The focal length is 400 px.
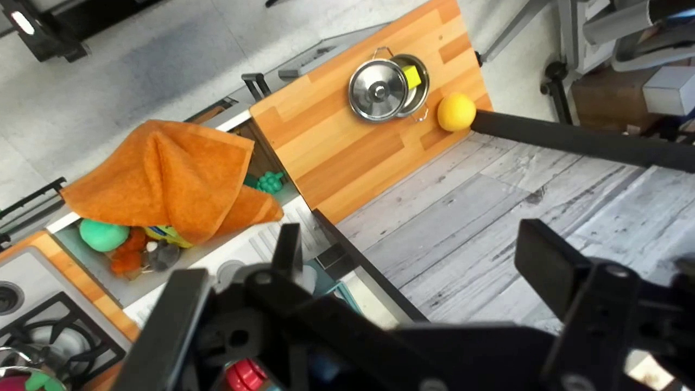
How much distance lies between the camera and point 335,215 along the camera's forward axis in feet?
2.224

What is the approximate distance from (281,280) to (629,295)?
0.300ft

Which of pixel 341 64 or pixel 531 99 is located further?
pixel 531 99

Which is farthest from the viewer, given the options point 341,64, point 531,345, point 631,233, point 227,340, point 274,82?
point 274,82

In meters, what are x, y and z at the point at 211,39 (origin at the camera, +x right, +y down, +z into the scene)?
(-0.348, -0.404, 1.025)

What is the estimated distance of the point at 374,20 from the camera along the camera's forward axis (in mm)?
1163

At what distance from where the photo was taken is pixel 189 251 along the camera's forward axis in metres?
0.635

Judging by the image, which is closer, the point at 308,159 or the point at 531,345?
the point at 531,345

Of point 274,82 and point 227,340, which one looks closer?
point 227,340

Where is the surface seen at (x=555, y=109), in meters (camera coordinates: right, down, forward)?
(0.781, -0.326, 1.491)

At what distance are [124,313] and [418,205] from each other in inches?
18.18

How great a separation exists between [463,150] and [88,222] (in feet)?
1.942

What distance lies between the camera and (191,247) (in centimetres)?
63.9

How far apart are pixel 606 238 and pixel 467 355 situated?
41.8 centimetres

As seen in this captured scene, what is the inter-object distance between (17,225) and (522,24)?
4.433 feet

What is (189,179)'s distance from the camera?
1.751ft

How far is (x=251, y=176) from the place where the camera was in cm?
68.5

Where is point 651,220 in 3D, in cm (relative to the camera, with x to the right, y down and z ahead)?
(31.4, 2.5, 41.1)

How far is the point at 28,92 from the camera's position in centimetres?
92.0

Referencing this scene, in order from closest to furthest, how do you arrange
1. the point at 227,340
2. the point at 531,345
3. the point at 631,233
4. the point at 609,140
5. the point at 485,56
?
the point at 531,345, the point at 227,340, the point at 631,233, the point at 609,140, the point at 485,56

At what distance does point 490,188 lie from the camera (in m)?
0.575

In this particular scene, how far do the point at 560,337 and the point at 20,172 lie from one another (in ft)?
3.980

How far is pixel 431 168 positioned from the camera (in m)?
0.690
